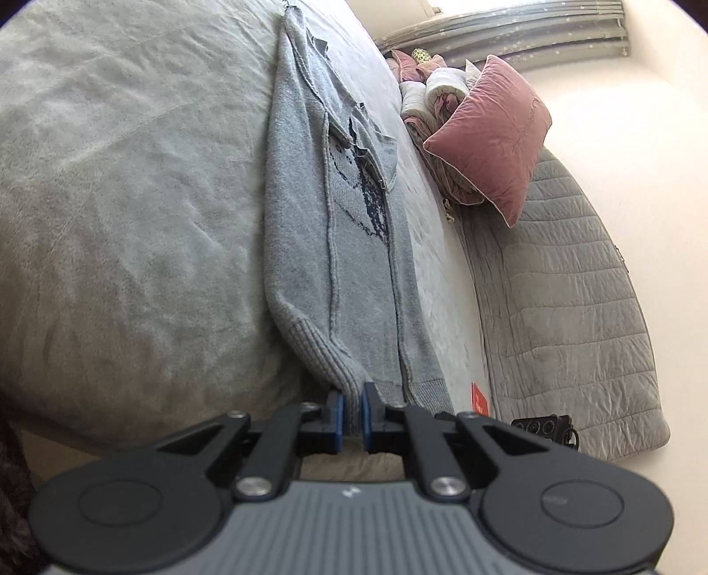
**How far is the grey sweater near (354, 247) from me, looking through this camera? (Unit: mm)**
317 millimeters.

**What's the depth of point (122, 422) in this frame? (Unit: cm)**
10.2 centimeters.

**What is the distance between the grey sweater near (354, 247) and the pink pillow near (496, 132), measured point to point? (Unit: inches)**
35.9 inches.

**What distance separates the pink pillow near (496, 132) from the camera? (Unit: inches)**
35.2 inches.

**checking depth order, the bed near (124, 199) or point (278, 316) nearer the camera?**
The bed near (124, 199).

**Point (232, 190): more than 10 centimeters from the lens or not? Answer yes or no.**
Yes.

